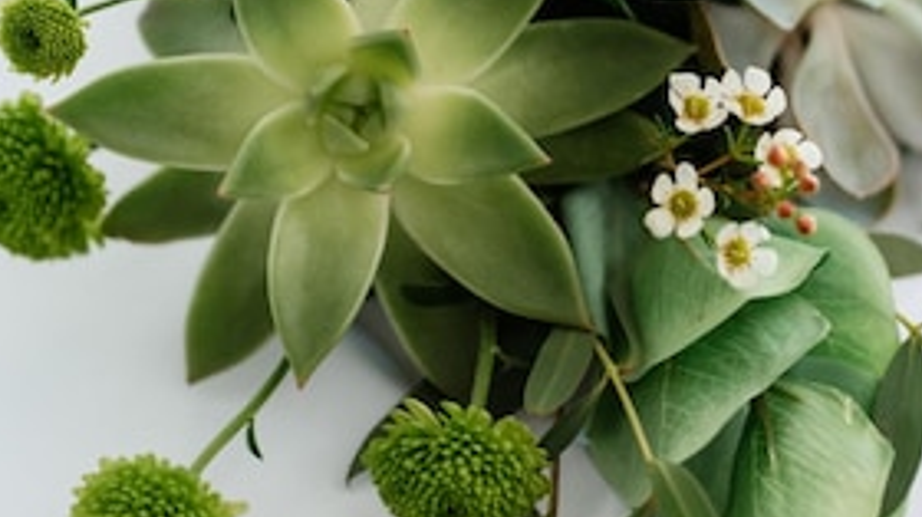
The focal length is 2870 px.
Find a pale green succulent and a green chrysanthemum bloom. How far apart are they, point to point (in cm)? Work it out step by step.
Pale green succulent: pixel (373, 133), depth ≈ 59.3 cm
Green chrysanthemum bloom: pixel (456, 472), depth ≈ 58.3 cm
Gap in the image plane ≈ 7.1 cm
Depth gap = 59.3 − 58.3 = 1.0 cm
Distance = √(gap in the image plane² + depth gap²) = √(7.1² + 1.0²) = 7.2 cm
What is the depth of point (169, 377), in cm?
65.5
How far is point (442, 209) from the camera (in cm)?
60.3
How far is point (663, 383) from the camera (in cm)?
59.8
